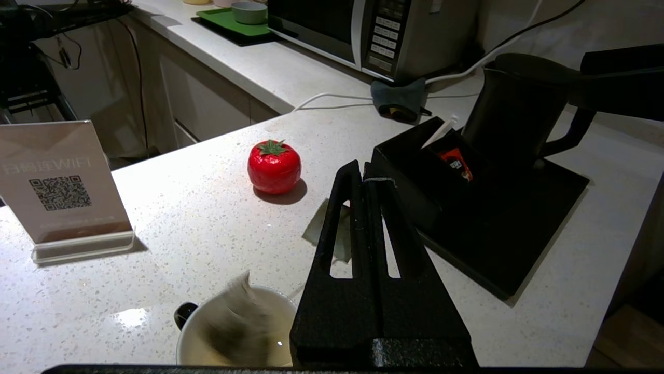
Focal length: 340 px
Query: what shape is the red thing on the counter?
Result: round, like a ball
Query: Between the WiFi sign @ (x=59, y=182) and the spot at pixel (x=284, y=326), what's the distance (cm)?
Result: 28.2 cm
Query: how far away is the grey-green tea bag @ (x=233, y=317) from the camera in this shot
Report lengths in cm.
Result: 27.4 cm
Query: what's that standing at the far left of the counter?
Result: it's a small sign with a qr code on it, in a clear stand.
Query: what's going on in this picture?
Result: a black gripper is reaching over a speckled white counter that has a cup, a red tomato, a sign with a qr code, a microwave and a black tray with a kettle on it.
